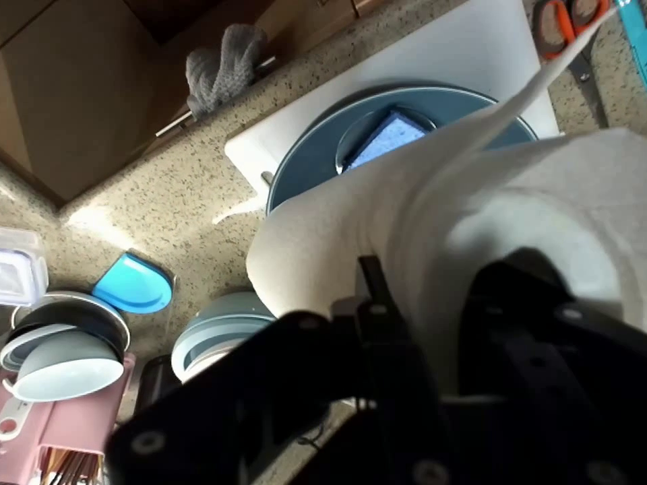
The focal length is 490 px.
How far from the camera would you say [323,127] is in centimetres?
46.5

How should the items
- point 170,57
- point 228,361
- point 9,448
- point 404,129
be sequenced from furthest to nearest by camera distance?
point 170,57, point 9,448, point 404,129, point 228,361

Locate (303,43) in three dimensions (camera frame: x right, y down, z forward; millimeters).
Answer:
(-28, -277, 687)

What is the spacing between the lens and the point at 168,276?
75.5 centimetres

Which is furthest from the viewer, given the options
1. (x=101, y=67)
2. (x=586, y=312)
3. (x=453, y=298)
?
(x=101, y=67)

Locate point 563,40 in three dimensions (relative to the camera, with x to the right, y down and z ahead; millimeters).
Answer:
(258, -218, 541)

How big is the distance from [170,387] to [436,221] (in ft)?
2.575

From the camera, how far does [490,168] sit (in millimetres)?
155

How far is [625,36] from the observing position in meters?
0.543

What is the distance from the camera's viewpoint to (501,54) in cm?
54.2

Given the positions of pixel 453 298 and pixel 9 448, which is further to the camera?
pixel 9 448

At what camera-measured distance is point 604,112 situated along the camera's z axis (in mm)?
600

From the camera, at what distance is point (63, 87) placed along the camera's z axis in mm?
842

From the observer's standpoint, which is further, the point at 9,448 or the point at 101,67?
the point at 101,67

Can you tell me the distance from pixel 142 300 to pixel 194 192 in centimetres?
23.0

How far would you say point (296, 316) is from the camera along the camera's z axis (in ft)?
0.400

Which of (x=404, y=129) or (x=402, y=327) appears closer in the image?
(x=402, y=327)

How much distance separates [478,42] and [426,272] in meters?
0.464

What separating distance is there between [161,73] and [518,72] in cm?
81.3

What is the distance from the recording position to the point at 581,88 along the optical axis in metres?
0.577

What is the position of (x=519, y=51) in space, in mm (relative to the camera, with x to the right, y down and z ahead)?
(211, -207, 540)

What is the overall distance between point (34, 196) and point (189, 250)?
8.53 inches

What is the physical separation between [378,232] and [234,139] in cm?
46.2
